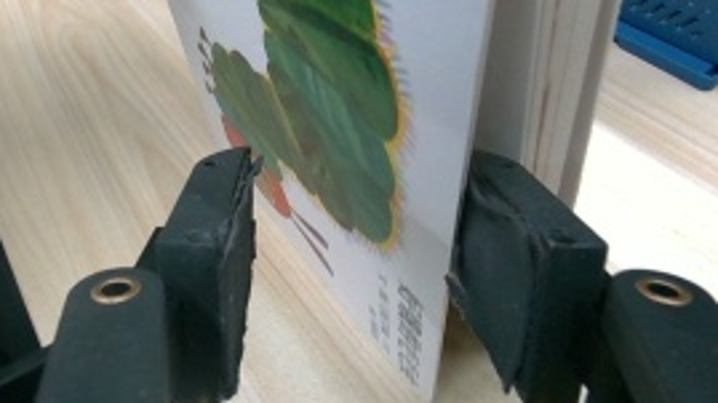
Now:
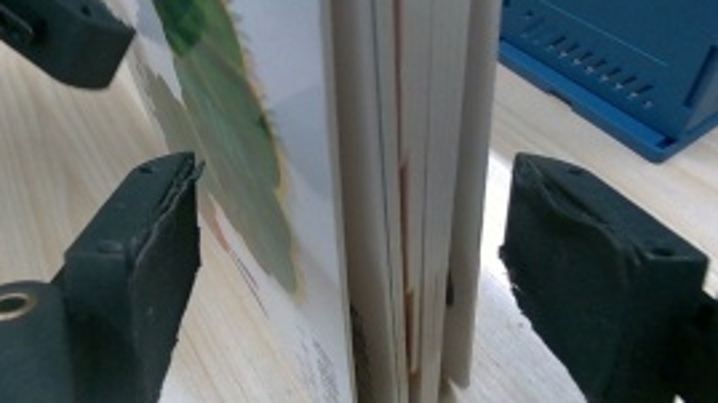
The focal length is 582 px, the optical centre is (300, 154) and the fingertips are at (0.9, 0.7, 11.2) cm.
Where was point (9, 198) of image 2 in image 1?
[88, 169]
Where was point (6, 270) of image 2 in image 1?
[102, 234]
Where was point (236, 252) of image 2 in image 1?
[303, 216]
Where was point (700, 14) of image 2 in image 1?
out of view
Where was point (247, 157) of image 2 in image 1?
[352, 117]
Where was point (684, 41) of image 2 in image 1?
out of view
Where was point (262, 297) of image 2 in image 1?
[331, 256]
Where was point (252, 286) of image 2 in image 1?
[318, 247]
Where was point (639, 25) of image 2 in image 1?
out of view
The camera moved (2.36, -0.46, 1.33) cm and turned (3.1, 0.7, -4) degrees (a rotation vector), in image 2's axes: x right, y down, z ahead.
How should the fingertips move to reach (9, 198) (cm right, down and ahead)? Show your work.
Match in image 1: (88, 169)
Lens distortion: small
Corrected for the turn = (88, 169) rotated by (-3.1, -0.7, 4) degrees = (78, 186)
Shift in x = 78 - 9 = 69 px
Pixels from centre = 78 - 300 = -222 px
Depth = (focal length * move right - pixels from centre * move ahead) / shift = (582 * 2.36 - (-222) * 1.33) / 69 = (1373.52 - (-295.26)) / 69 = 1668.78 / 69 = 24.2 cm
Right of the camera: about -12.3 cm
Down from the camera: about 1.9 cm
From the fingertips = (right, down, depth) - fingertips = (-12.3, 1.9, 24.2) - (0.9, 0.7, 11.2) = (-13.2, 1.2, 13.0) cm
Between the fingers? no
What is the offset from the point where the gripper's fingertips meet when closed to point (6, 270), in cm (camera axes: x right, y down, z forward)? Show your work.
Match in image 1: (102, 234)
Lens distortion: small
Corrected for the turn = (102, 234) rotated by (-3.1, -0.7, 4) degrees = (86, 252)
Shift in x = 86 - 6 = 80 px
Pixels from centre = 86 - 300 = -214 px
Depth = (focal length * move right - pixels from centre * move ahead) / shift = (582 * 2.36 - (-214) * 1.33) / 80 = (1373.52 - (-284.62)) / 80 = 1658.14 / 80 = 20.7 cm
Right of the camera = (x - centre x) * depth / focal length = (6 - 300) * 20.7 / 582 = -10.5 cm
Down from the camera = (y - centre y) * depth / focal length = (270 - 154) * 20.7 / 582 = 4.1 cm
From the fingertips = (right, down, depth) - fingertips = (-10.5, 4.1, 20.7) - (0.9, 0.7, 11.2) = (-11.4, 3.4, 9.5) cm
Between the fingers? no
